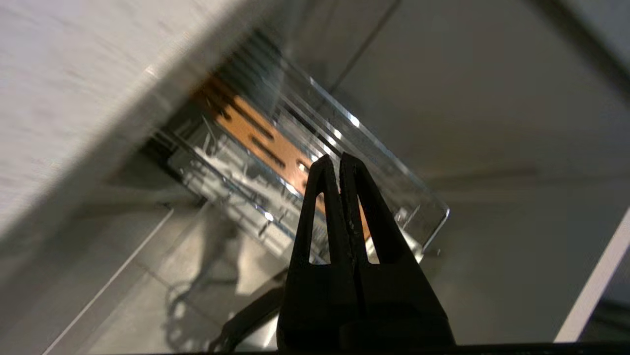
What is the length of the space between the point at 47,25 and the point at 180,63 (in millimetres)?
55

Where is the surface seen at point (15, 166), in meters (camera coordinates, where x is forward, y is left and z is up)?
(0.132, 0.124, 0.006)

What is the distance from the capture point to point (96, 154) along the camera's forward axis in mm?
145

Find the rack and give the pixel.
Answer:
[394,168]

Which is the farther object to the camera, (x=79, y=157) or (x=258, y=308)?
(x=258, y=308)

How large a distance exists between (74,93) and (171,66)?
0.136ft

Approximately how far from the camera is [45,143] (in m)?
0.134

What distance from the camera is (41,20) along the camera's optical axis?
0.447 feet

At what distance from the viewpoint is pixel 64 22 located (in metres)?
0.137

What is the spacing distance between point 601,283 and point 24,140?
423 millimetres

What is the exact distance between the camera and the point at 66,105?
0.445 ft

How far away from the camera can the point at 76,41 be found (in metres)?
0.138

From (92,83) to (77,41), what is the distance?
0.020 m

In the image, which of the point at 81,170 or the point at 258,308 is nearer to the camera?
the point at 81,170

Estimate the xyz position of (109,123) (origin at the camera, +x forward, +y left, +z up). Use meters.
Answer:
(0.139, 0.090, 0.026)

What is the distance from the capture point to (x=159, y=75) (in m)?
0.143

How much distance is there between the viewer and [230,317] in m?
0.932
